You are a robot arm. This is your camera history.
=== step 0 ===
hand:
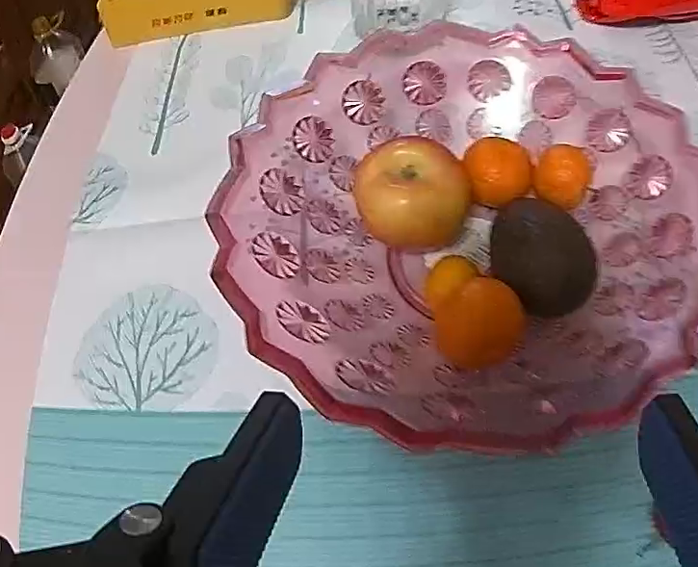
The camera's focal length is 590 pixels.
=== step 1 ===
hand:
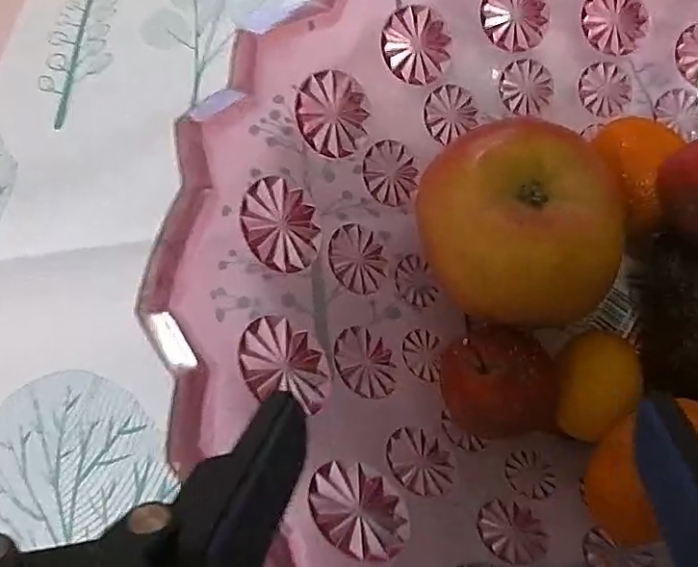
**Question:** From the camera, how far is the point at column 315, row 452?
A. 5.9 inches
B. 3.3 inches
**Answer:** A.

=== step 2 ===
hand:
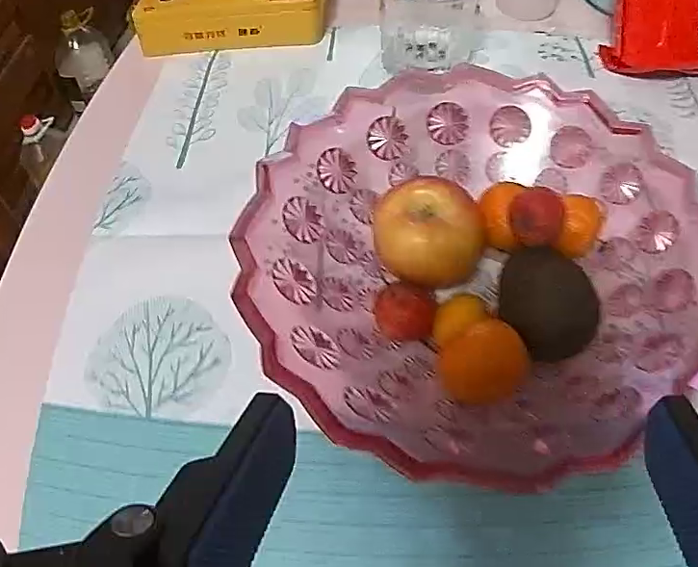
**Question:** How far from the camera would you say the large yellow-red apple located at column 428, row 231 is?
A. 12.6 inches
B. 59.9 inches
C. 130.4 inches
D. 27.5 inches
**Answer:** A.

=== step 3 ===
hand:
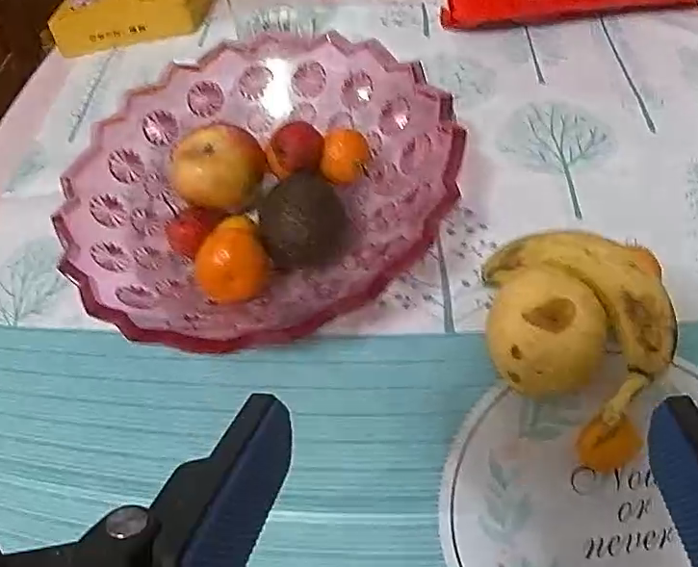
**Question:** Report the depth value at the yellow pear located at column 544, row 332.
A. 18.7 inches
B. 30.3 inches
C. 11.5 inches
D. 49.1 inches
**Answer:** C.

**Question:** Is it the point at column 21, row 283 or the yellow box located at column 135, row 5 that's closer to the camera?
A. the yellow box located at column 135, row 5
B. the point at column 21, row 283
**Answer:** B.

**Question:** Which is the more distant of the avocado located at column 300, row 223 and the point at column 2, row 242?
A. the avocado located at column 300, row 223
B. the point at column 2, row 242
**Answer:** B.

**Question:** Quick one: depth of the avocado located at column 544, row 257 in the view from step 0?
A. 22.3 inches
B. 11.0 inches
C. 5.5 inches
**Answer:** B.

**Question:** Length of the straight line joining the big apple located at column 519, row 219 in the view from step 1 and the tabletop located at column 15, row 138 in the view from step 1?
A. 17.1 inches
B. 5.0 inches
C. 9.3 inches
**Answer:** C.

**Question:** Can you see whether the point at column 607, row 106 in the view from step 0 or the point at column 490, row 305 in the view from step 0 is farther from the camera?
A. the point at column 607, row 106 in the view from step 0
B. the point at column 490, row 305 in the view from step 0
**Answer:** A.

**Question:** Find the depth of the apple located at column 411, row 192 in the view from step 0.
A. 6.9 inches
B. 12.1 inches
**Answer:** B.

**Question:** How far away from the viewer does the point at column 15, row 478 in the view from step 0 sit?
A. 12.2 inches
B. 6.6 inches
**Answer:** A.

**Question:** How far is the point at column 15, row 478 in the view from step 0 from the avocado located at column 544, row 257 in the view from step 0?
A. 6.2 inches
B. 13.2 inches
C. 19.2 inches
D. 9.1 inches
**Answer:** B.

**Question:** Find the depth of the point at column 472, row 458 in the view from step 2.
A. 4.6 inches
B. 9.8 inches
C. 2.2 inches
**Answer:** B.

